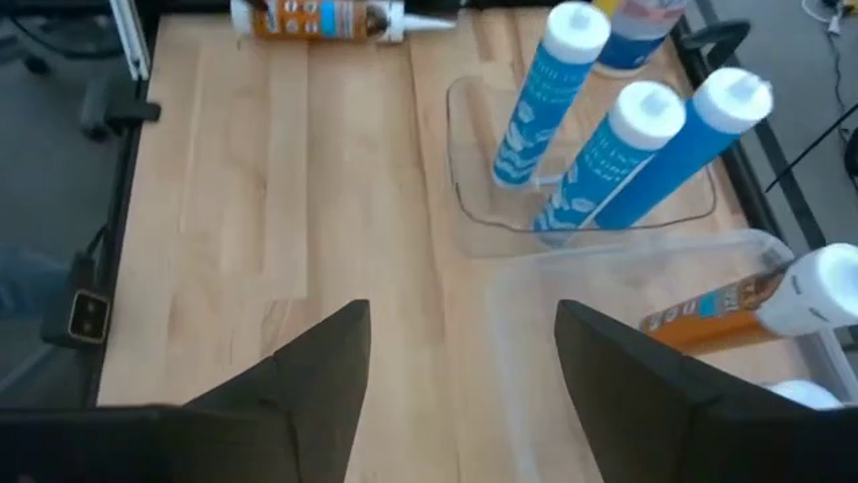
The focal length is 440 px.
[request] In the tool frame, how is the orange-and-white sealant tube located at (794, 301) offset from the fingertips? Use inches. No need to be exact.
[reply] right: 9 / down: 3 / forward: 6
